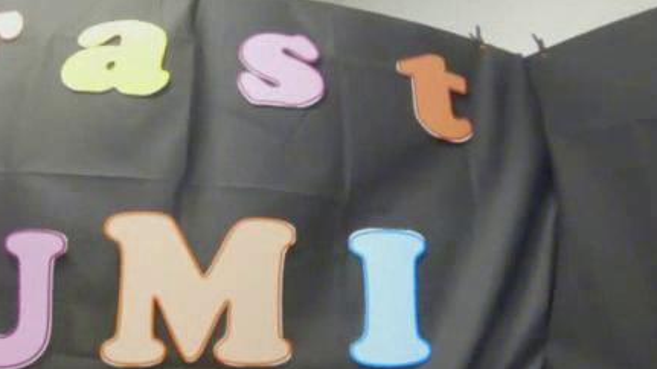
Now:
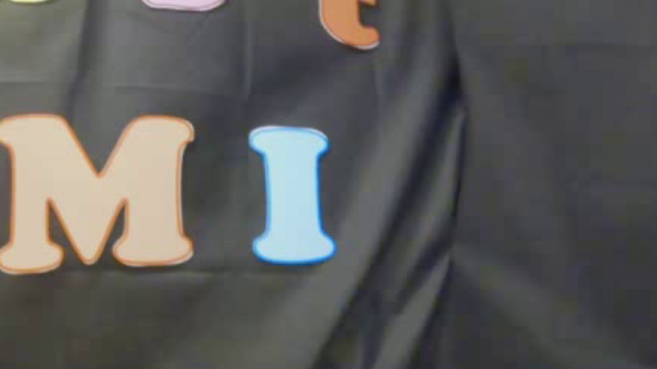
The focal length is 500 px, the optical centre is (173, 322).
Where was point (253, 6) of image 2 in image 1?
[350, 101]
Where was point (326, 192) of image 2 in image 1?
[423, 295]
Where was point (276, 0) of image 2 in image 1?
[371, 94]
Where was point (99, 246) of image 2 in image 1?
[201, 345]
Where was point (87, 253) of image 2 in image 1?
[189, 352]
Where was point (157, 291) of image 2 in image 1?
out of view
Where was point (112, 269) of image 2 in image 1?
[212, 368]
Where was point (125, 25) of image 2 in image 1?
[228, 121]
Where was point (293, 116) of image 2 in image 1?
[391, 217]
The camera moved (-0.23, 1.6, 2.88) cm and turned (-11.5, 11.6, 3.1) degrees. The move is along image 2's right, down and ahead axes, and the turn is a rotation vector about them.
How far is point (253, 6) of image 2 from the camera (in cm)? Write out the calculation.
Match in image 1: (350, 101)
Lens distortion: too large to triangulate
Depth by eye ≈ 85.2 cm
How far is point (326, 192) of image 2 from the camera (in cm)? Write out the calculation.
Match in image 1: (423, 295)
Lens distortion: too large to triangulate
Depth by eye ≈ 92.2 cm
